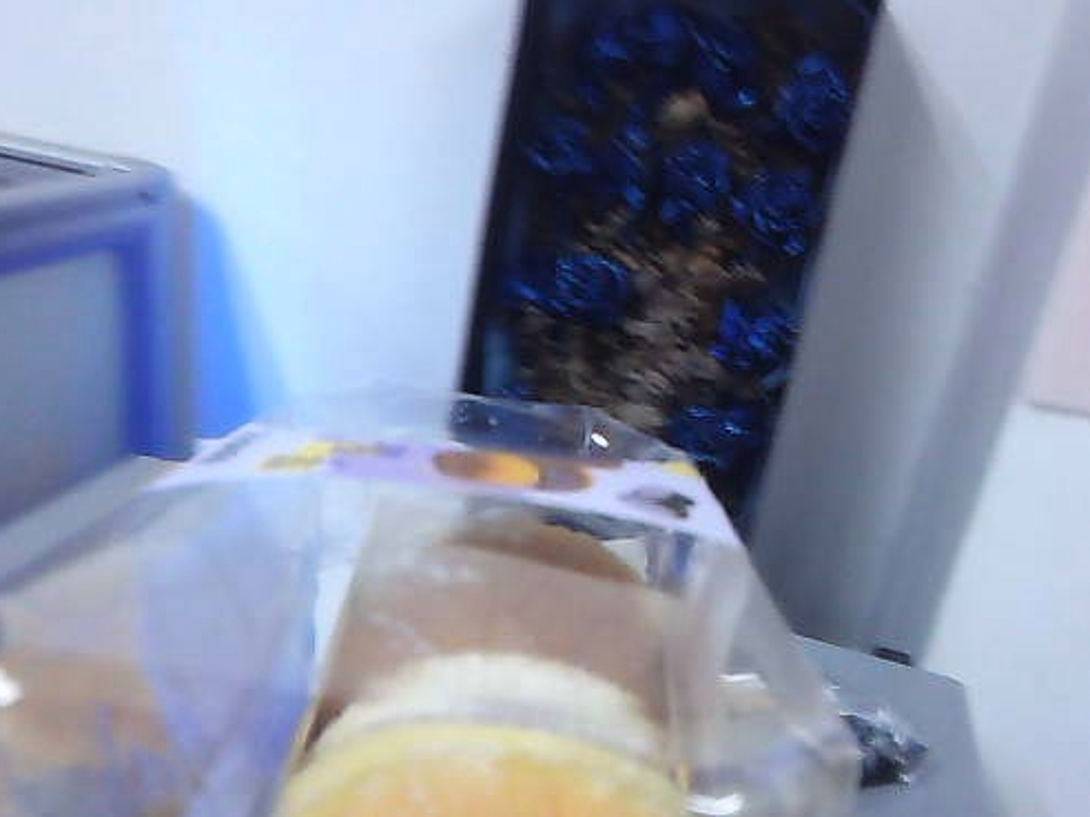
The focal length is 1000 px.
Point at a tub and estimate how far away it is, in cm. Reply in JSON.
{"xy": [690, 218], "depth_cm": 64.8}
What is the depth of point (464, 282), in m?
0.789
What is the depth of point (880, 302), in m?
0.716
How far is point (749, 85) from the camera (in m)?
0.627
